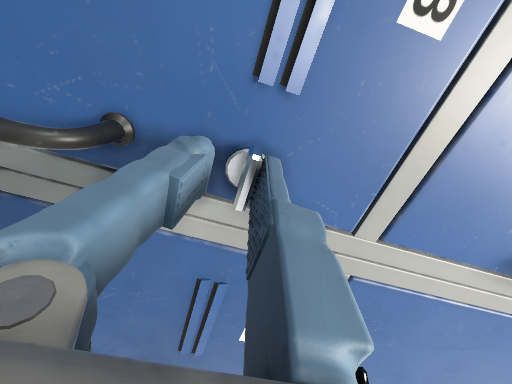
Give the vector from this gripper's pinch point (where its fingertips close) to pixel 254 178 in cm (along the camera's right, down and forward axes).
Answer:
(-0.1, 0.2, -1.7)

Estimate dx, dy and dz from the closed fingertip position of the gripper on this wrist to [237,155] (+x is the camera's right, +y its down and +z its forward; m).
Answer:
(-0.012, -0.013, -0.002)

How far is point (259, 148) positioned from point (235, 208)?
3.8 cm

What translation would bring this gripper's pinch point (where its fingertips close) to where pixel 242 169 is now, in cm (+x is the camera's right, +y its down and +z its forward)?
(-0.9, -0.5, 0.0)

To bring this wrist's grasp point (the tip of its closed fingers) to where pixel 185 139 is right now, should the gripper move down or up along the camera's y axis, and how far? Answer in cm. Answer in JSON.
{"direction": "up", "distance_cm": 1.7}

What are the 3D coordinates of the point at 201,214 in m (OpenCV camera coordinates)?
(-0.041, 0.017, 0.173)

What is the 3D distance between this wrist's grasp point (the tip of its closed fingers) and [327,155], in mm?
49

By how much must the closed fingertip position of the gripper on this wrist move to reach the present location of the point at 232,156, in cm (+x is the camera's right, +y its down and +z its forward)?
(-1.5, -1.3, -0.1)

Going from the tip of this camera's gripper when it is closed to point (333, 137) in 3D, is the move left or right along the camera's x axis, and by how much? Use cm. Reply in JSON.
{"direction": "right", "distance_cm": 4.9}

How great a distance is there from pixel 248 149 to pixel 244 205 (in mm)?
35

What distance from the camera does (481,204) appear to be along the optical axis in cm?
16.5

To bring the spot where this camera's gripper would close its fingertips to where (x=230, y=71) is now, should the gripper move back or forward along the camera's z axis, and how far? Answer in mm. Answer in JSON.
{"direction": "back", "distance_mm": 18}

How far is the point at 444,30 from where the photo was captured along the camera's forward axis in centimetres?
11.6

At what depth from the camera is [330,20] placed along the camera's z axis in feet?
0.38

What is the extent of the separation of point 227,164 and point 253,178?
0.03 meters

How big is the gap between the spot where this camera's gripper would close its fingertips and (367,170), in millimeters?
76

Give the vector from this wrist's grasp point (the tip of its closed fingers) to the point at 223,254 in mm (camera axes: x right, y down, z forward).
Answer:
(-27, 62, 48)

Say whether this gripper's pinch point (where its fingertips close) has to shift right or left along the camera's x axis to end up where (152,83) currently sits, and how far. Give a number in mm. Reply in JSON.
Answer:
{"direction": "left", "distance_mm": 59}

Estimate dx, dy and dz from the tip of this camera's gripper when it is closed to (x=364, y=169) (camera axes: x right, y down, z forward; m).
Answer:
(0.073, -0.006, 0.009)

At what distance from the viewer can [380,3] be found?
0.365ft
